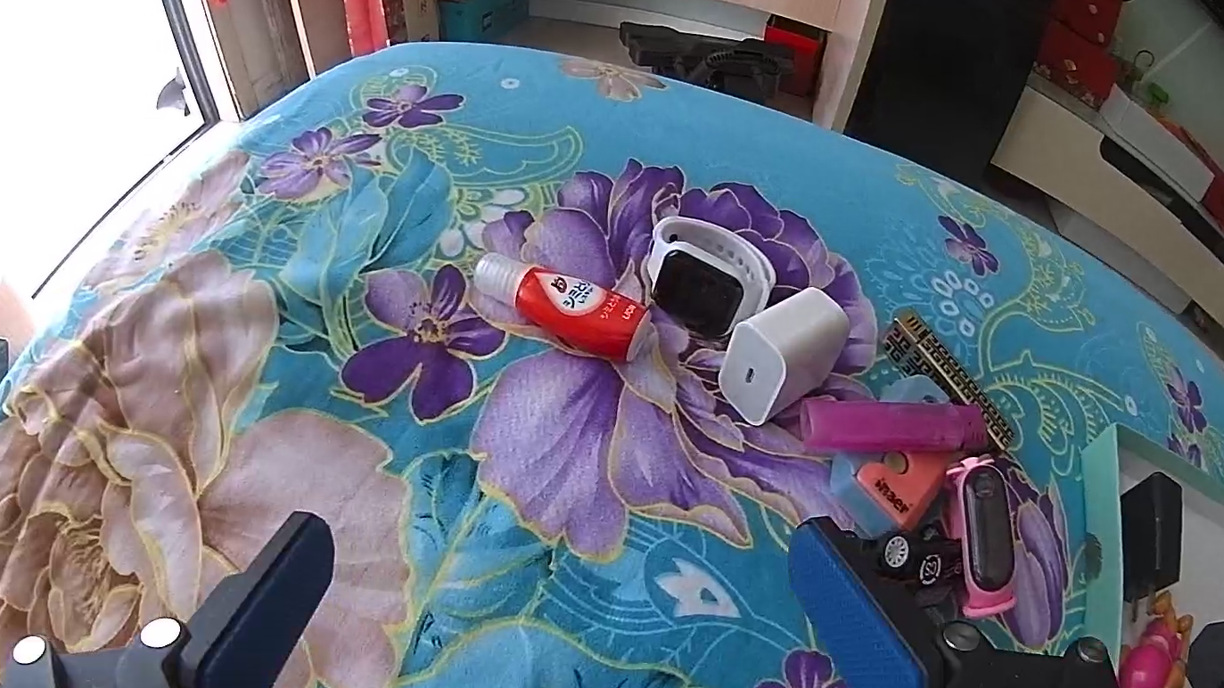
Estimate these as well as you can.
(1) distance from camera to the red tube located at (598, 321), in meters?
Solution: 0.211 m or so.
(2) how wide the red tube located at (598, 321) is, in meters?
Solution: Maybe 0.024 m.
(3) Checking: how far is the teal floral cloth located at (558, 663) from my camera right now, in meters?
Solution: It's about 0.149 m away.
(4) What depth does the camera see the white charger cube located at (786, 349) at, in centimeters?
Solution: It's roughly 17.9 cm from the lens.
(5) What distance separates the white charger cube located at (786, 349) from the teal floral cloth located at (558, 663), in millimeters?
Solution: 128 mm
